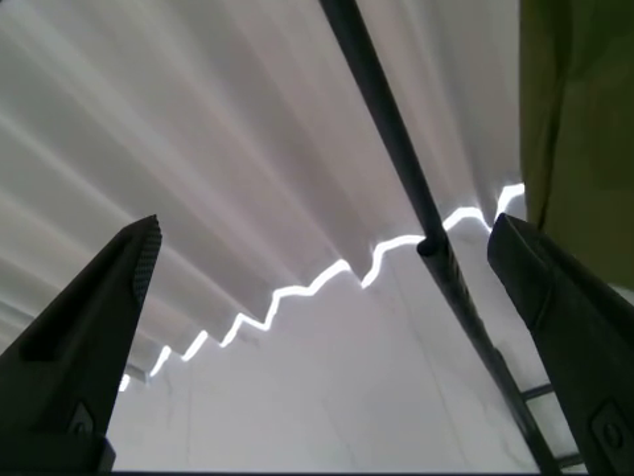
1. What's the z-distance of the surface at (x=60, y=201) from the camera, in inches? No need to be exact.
Approximately 37 inches.
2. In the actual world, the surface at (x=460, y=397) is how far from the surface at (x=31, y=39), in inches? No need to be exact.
roughly 46 inches
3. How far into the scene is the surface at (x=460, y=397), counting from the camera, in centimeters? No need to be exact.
That's 104 centimeters.
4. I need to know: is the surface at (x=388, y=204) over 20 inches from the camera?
yep
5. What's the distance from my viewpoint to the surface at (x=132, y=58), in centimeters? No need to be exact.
Estimated at 81 centimeters.
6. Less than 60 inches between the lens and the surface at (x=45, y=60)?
yep
